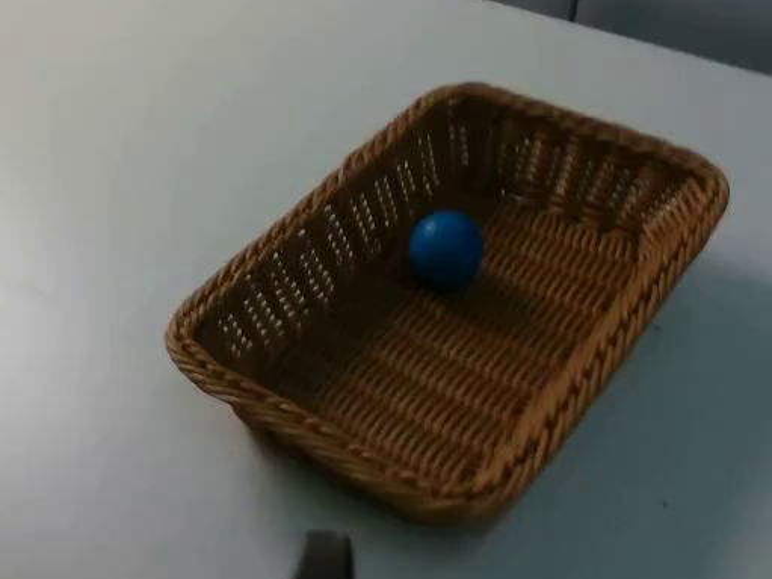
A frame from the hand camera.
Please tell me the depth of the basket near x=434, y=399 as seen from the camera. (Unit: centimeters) I'd estimate 48.9 centimeters.
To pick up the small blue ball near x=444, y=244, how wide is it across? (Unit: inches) 1.6 inches, roughly.
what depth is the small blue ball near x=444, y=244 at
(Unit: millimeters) Somewhere near 514 millimeters.
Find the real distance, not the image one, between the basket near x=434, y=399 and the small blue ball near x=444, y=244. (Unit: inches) The distance is about 3.5 inches.
